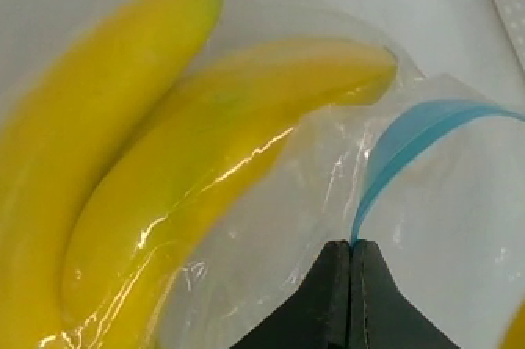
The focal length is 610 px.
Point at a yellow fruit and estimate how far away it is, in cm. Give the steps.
Position in the image: (210, 140)
Edges: (69, 324), (323, 39)
Size in pixels = sqrt((323 - 69)**2 + (324 - 39)**2) = 382 px
True size ~ 14.3 cm
Depth = focal length * true size / size in pixels = 610 * 14.3 / 382 = 22.8 cm
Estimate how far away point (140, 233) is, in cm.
20.9
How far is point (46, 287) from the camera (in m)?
0.20
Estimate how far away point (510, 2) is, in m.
0.39
